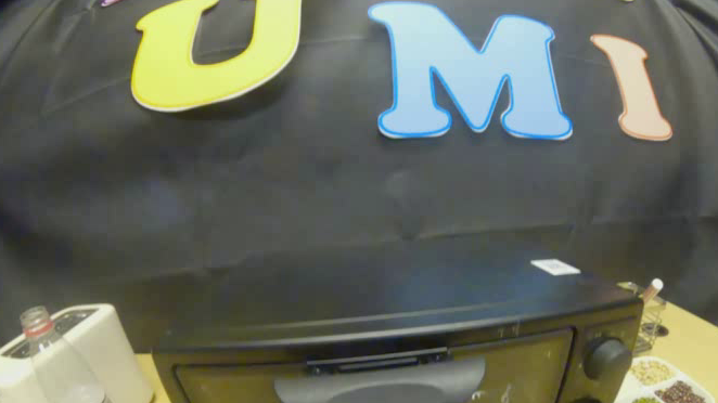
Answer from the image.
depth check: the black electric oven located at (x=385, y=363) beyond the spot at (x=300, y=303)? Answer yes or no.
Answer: no
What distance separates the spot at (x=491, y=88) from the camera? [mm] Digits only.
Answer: 561
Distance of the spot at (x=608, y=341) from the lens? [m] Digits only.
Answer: 0.182
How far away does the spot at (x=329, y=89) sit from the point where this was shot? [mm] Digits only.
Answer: 545
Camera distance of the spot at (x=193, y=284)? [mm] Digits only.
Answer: 536
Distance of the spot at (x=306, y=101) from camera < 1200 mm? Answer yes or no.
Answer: yes
